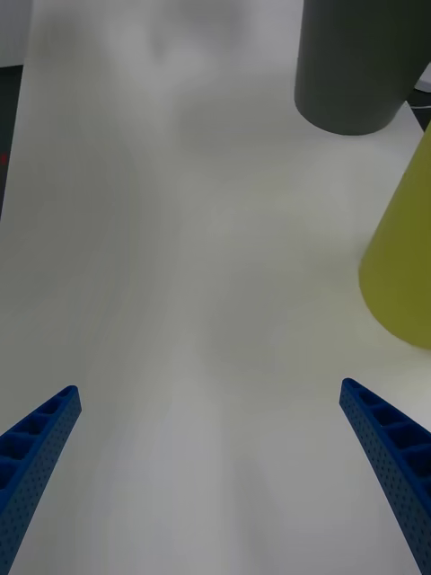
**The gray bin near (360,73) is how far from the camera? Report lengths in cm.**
42.7 cm

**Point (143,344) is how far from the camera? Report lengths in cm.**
38.1 cm

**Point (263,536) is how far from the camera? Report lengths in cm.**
30.4 cm

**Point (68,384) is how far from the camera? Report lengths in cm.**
35.9 cm

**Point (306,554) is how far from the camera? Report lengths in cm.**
29.8 cm

